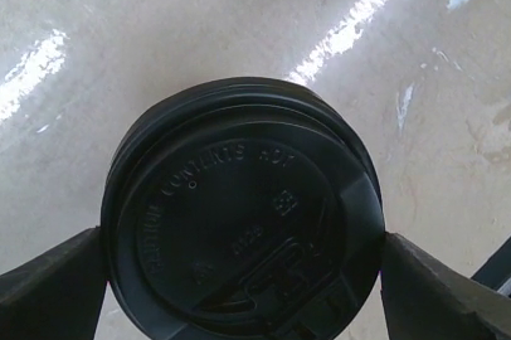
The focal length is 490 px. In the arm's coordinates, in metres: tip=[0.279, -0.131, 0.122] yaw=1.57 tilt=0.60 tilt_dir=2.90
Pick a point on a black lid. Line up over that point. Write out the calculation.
Black lid: pixel (243, 223)
Where the gripper would land: (242, 239)
Gap right in the picture ≈ -0.001 m
Gap up in the picture ≈ 0.012 m
Picture right, in the arm's axes = (cos(yaw), sin(yaw)) = (cos(1.57), sin(1.57)) = (0.001, 1.000)
Picture up, in the arm's axes = (-sin(yaw), cos(yaw)) = (-1.000, 0.001)
Move = gap right * picture right + gap up * picture up = -0.001 * (0.001, 1.000) + 0.012 * (-1.000, 0.001) = (-0.012, -0.001) m
Target = tip + move = (0.279, -0.131) + (-0.012, -0.001) = (0.267, -0.132) m
Distance to move = sqrt((-0.012)^2 + (-0.001)^2) = 0.012 m
Lined up before moving (within 0.02 m)? 0.012 < 0.02, so yes
